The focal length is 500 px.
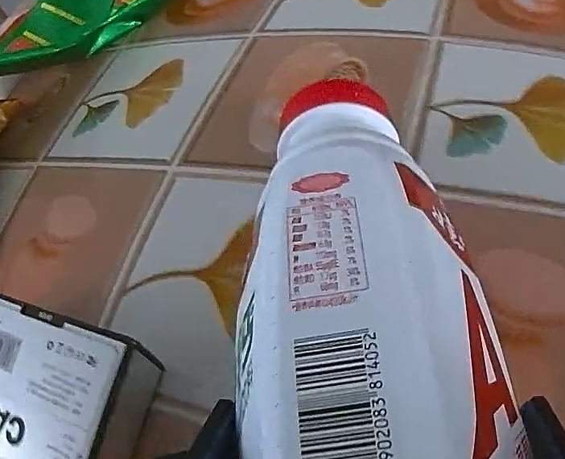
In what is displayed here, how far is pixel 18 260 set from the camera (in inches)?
9.70

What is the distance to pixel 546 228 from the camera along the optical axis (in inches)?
6.89

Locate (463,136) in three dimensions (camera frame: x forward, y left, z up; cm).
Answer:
(20.7, -7.7, 4.2)

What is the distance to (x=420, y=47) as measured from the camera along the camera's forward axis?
24.7 cm

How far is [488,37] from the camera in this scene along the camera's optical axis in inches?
9.50

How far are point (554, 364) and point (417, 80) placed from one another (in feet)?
0.494

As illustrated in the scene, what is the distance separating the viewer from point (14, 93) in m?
0.346

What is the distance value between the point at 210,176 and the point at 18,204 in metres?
0.131

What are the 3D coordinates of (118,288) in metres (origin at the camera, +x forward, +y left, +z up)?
(0.217, 0.075, -0.024)

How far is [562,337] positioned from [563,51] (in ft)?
0.525

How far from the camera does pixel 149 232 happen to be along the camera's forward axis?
229mm

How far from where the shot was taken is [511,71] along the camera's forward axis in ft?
0.733

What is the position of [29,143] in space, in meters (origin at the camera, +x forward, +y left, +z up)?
(0.302, 0.171, 0.060)

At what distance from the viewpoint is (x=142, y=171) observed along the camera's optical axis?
0.252m

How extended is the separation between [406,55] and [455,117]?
2.07 inches

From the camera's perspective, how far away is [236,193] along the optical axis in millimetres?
226

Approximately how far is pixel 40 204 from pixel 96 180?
0.040 metres
